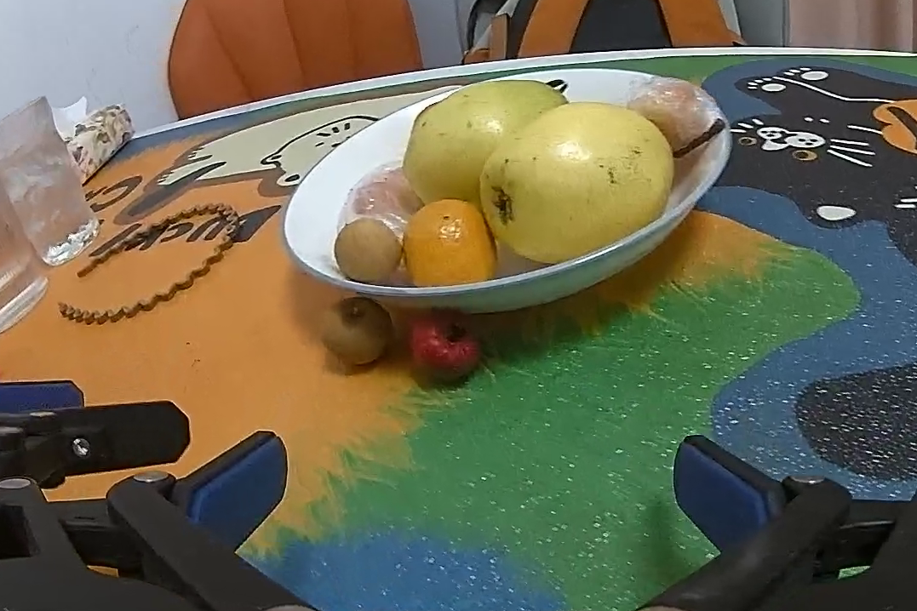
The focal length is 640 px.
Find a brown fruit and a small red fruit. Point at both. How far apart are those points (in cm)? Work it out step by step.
Brown fruit: pixel (357, 326), depth ~ 23.4 cm
Small red fruit: pixel (447, 349), depth ~ 21.7 cm
Gap in the image plane ~ 3.5 cm
Depth gap = 23.4 - 21.7 = 1.7 cm
Total distance = sqrt(gap in the image plane**2 + depth gap**2) = sqrt(3.5**2 + 1.7**2) = 3.9 cm
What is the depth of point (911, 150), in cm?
27.4
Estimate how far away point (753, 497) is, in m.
0.095
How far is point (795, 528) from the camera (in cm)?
7.4
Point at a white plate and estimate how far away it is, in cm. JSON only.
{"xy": [319, 199], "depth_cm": 30.5}
